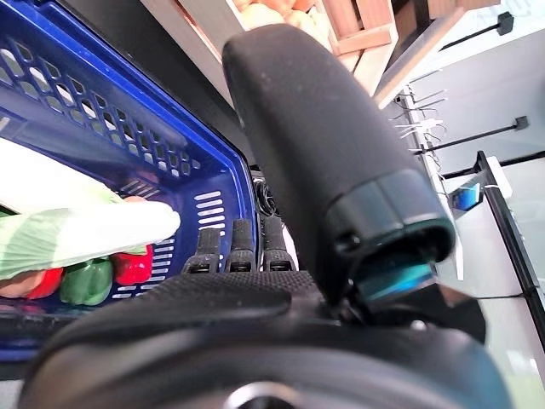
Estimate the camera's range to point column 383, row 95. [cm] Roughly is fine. approximately 53 cm
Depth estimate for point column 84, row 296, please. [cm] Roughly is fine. approximately 39 cm
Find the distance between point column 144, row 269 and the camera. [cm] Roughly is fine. approximately 45 cm
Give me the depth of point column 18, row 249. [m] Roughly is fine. approximately 0.29 m
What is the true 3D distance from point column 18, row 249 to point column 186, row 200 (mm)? approximately 242 mm
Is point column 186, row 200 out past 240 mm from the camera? yes
